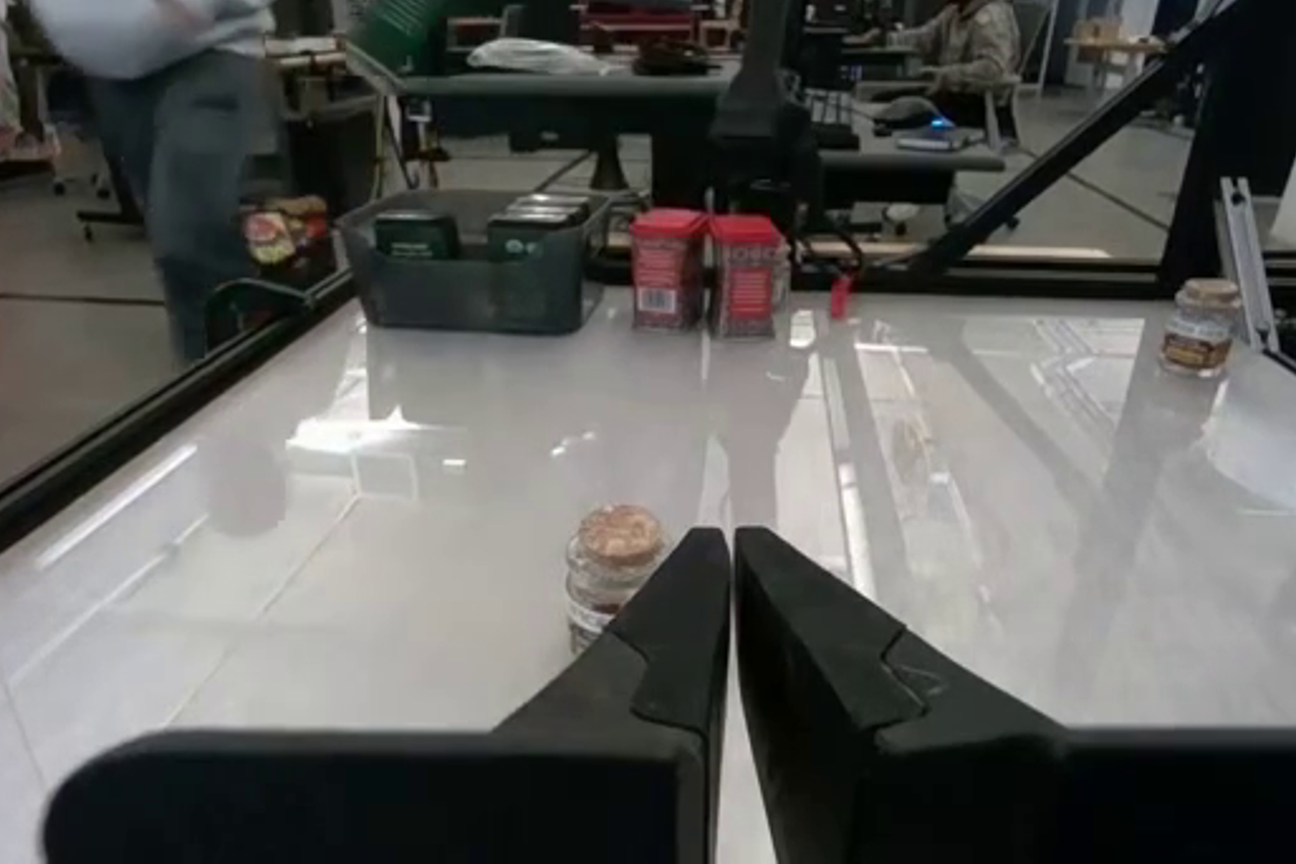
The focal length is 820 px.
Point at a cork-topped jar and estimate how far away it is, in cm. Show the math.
Pixel: (617, 544)
Opposite edges: (569, 602), (649, 511)
Apparent size = √((649 − 569)² + (602 − 511)²) = 121 px
Real size ≈ 4.2 cm
Depth = focal length × real size / apparent size = 820 × 4.2 / 121 = 28.5 cm
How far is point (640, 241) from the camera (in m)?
0.61
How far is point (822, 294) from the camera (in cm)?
71.6
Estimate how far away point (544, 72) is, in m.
1.17
